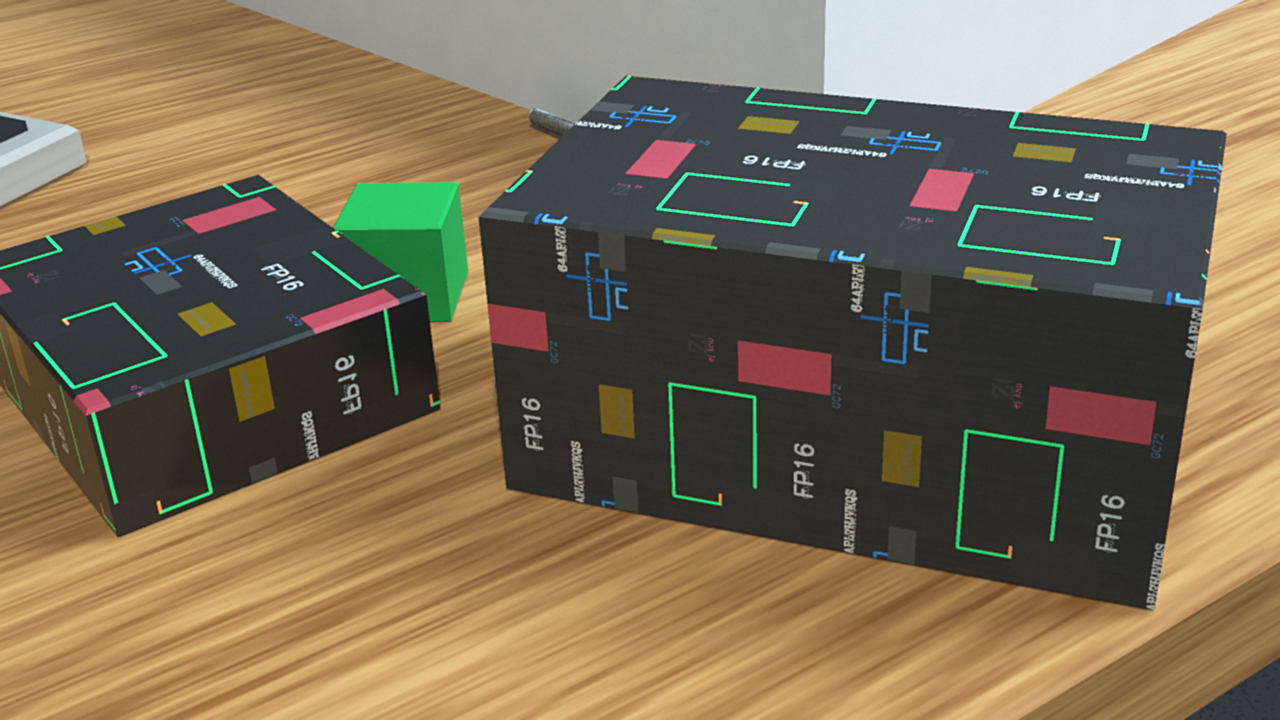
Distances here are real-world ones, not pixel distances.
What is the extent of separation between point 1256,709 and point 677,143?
3.980 ft

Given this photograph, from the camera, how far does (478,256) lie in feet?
1.300

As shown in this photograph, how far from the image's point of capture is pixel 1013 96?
45.7 centimetres

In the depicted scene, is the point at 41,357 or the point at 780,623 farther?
the point at 41,357

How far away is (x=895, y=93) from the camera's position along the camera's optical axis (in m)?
0.414

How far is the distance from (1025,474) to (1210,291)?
12.7 centimetres

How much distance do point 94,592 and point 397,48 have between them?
27.8 centimetres

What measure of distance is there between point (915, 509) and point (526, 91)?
24.6 centimetres

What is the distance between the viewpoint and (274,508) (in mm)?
305

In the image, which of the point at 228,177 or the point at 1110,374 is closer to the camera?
the point at 1110,374

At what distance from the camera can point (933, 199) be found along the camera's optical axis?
0.273 m

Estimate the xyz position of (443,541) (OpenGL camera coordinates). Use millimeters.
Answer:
(-37, -34, -294)

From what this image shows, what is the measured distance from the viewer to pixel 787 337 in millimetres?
266

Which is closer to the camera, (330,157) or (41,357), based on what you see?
(41,357)

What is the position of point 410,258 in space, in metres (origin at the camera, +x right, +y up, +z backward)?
(-0.052, 0.023, -0.358)

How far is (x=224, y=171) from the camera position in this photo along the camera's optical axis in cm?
45.0

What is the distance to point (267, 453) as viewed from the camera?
0.311 meters
